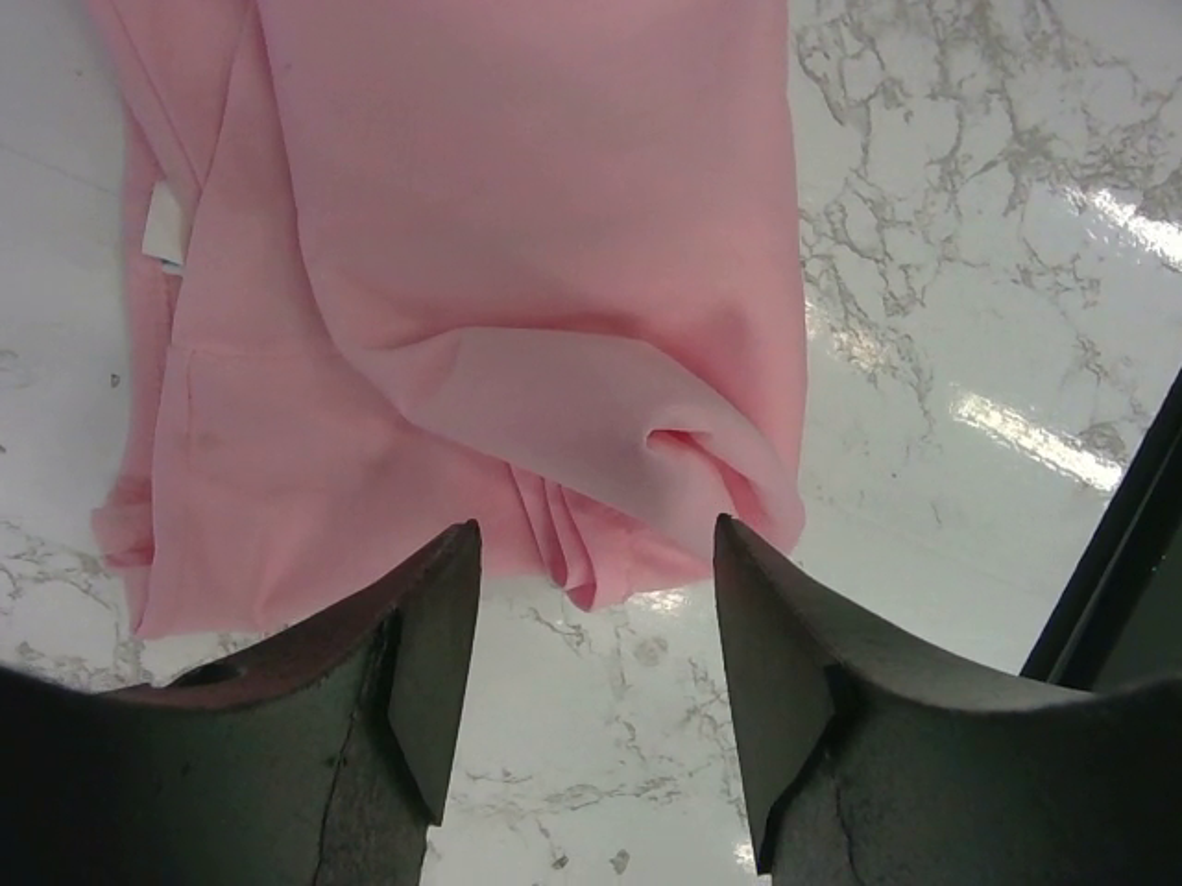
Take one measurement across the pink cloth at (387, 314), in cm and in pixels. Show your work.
Real size ≈ 19.8 cm
Opposite edges: (132, 318), (803, 308)
Size in pixels = √((803 - 132)² + (318 - 308)²) = 671 px
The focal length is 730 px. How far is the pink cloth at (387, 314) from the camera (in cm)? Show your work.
Distance from the camera = focal length × real size / size in pixels = 730 × 19.8 / 671 = 21.5 cm
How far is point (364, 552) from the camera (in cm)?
23.0
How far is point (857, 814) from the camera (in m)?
0.07
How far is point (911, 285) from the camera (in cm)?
27.1
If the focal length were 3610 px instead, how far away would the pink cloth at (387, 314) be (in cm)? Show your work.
Distance from the camera = focal length × real size / size in pixels = 3610 × 19.8 / 671 = 106.5 cm
